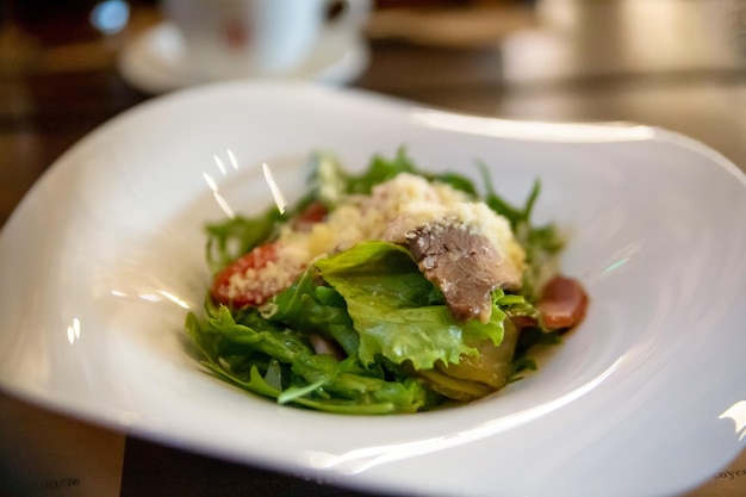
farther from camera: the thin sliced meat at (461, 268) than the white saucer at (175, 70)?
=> No
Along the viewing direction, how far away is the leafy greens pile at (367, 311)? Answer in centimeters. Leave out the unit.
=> 40.1
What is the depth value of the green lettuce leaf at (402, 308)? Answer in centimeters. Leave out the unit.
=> 41.1
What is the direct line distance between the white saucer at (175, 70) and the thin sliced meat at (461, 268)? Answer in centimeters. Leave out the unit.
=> 33.9
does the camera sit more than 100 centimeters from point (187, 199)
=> No
